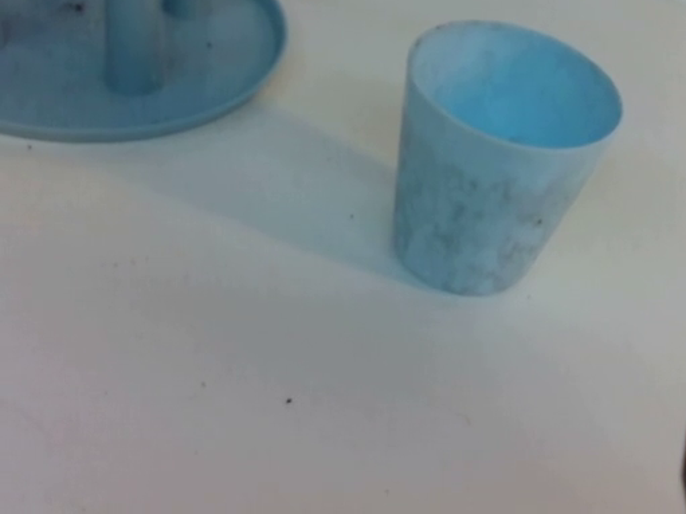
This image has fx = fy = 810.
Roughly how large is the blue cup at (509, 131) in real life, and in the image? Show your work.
True span: about 10.7 cm
Edges: (493, 292), (521, 27)
Span in the image = sqrt((521 - 493)^2 + (292 - 27)^2) = 266 px
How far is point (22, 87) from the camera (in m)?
0.361
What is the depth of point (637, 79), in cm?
49.9
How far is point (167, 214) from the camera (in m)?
0.328
